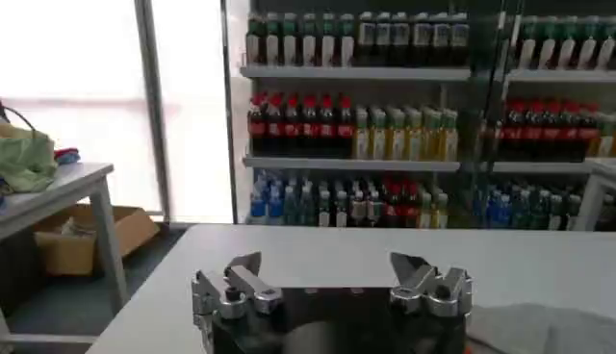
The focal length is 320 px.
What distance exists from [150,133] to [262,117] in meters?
1.023

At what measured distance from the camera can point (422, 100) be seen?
1587mm

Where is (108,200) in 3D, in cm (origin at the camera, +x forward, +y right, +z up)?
(99.9, -63.6, -6.2)

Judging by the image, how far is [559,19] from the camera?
3.886ft

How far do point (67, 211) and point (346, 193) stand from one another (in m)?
1.817

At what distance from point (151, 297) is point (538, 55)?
150.1 centimetres

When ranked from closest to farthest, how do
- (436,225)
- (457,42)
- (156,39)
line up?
1. (457,42)
2. (436,225)
3. (156,39)

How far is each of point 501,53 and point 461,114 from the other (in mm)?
281

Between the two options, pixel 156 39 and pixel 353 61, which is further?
pixel 156 39

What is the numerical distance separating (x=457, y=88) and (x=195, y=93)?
1.447 metres

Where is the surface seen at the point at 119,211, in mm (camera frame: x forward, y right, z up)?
(1998, -1197, -190)

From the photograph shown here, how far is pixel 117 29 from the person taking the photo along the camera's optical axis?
180.1 centimetres

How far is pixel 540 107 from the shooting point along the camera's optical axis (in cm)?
129.1

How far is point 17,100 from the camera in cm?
193.7

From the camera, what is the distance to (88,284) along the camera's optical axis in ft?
5.352

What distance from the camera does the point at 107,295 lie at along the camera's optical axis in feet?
5.113

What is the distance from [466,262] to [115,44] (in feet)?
6.965

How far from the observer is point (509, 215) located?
1342mm

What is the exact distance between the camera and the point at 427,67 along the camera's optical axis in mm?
1250

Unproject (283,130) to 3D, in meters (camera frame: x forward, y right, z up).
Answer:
(1.281, -0.103, 0.204)

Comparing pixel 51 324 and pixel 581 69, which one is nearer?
pixel 581 69

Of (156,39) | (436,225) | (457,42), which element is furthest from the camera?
(156,39)
